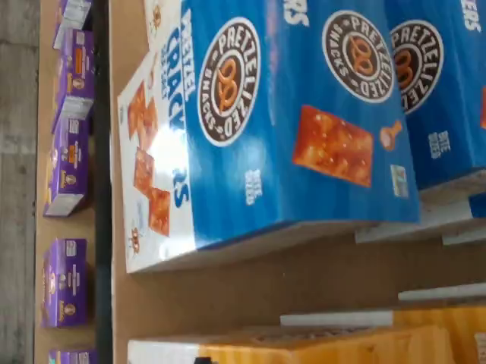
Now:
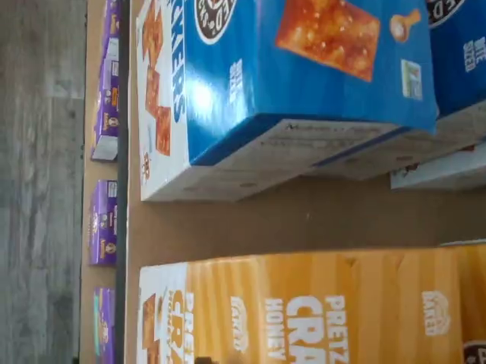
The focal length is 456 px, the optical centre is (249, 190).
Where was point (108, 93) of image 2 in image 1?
[65, 151]
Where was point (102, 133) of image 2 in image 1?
[59, 192]
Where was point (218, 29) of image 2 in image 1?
[228, 135]
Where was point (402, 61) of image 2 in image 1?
[391, 165]
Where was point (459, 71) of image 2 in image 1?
[426, 157]
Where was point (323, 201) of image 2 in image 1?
[297, 260]
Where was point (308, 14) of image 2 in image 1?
[317, 135]
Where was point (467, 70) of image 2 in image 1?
[433, 157]
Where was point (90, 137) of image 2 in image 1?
[43, 193]
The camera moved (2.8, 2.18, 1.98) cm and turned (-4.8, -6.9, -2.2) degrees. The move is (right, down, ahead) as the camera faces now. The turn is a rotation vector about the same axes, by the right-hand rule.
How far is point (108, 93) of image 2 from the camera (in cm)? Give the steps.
Match in image 1: (65, 151)
Lens distortion: small
Without the rotation = (65, 151) rotated by (4.8, 6.9, 2.2) degrees = (127, 109)
Disparity in x = 127 − 108 = 19 px
Pixels from centre = 127 − 249 = -122 px
Depth = (focal length × move right − pixels from centre × move ahead) / disparity = (456 × 2.8 − (-122) × 1.98) / 19 = (1276.8 − (-241.56)) / 19 = 1518.36 / 19 = 79.9 cm
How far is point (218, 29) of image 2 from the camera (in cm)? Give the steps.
Match in image 1: (228, 135)
Lens distortion: small
Without the rotation = (228, 135) rotated by (4.8, 6.9, 2.2) degrees = (286, 96)
Disparity in x = 286 − 218 = 68 px
Pixels from centre = 286 − 249 = 37 px
Depth = (focal length × move right − pixels from centre × move ahead) / disparity = (456 × 2.8 − 37 × 1.98) / 68 = (1276.8 − 73.26) / 68 = 1203.54 / 68 = 17.7 cm
